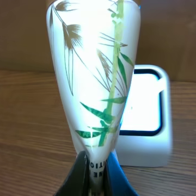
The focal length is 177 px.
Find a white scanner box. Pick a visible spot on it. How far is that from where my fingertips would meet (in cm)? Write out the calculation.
Where the fingertips would meet: pixel (95, 162), depth: about 9.5 cm
White scanner box: pixel (143, 115), depth: about 21.8 cm
Forward = object depth - fingertip depth = 21.8 - 9.5 = 12.3 cm
Right of the fingertips: about 5.9 cm
Down from the fingertips: about -1.3 cm
Total distance = sqrt(forward^2 + right^2 + down^2) = sqrt(12.3^2 + 5.9^2 + (-1.3)^2) = 13.7 cm
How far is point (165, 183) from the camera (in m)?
0.234
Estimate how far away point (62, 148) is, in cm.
28.6
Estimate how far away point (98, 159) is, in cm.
7.5
